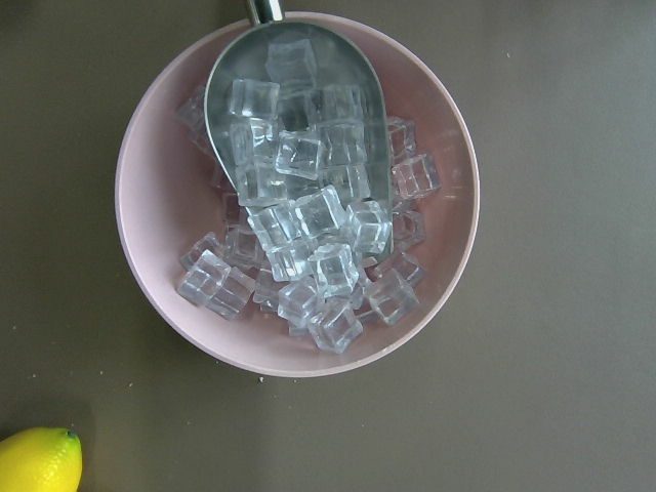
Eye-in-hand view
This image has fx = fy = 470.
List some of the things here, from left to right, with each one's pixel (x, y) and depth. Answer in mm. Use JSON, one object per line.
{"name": "yellow lemon", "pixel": [36, 459], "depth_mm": 318}
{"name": "pink bowl", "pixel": [165, 201], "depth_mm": 299}
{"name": "clear ice cube", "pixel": [207, 275], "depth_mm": 290}
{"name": "clear ice cube", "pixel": [209, 241], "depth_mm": 315}
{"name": "clear ice cube", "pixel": [236, 289], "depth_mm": 296}
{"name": "clear ice cube", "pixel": [249, 97], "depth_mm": 270}
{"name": "clear ice cube", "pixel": [277, 226], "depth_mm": 274}
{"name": "clear ice cube", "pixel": [289, 261], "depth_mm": 277}
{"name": "clear ice cube", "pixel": [293, 64], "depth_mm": 267}
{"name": "clear ice cube", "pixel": [298, 301], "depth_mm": 277}
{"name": "clear ice cube", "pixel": [300, 154], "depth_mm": 269}
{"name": "clear ice cube", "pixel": [318, 213], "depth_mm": 268}
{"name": "clear ice cube", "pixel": [334, 271], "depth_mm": 268}
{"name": "clear ice cube", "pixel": [335, 326], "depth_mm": 282}
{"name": "metal scoop", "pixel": [338, 60], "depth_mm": 258}
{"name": "clear ice cube", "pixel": [351, 182], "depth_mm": 273}
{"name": "clear ice cube", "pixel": [368, 228], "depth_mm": 269}
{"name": "clear ice cube", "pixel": [391, 296], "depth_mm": 284}
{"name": "clear ice cube", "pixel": [401, 132], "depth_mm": 310}
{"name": "clear ice cube", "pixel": [416, 176], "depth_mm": 307}

